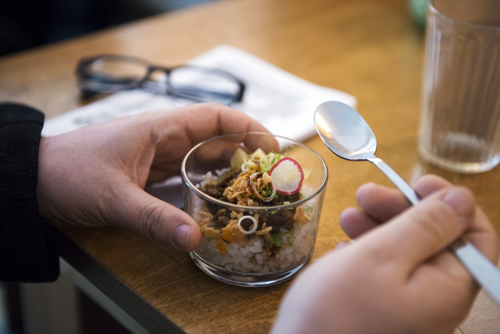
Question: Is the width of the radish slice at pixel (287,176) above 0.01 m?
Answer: Yes.

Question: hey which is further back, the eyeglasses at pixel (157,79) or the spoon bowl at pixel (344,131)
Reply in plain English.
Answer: Ranking the eyeglasses at pixel (157,79) and the spoon bowl at pixel (344,131) by depth, the farther comes out as the eyeglasses.

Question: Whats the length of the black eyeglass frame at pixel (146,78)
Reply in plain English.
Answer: The longest visible dimension of the black eyeglass frame at pixel (146,78) is 0.144 m.

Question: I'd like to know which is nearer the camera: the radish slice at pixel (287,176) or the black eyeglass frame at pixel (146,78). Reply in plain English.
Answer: Between the black eyeglass frame at pixel (146,78) and the radish slice at pixel (287,176), the nearer to the camera turns out to be the radish slice.

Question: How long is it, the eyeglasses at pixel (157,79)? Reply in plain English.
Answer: The maximum extent of the eyeglasses at pixel (157,79) is roughly 0.148 m.

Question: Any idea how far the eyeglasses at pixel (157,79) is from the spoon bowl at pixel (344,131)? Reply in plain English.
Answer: In the real scene, the eyeglasses at pixel (157,79) and the spoon bowl at pixel (344,131) are separated by 0.266 m, point to point.

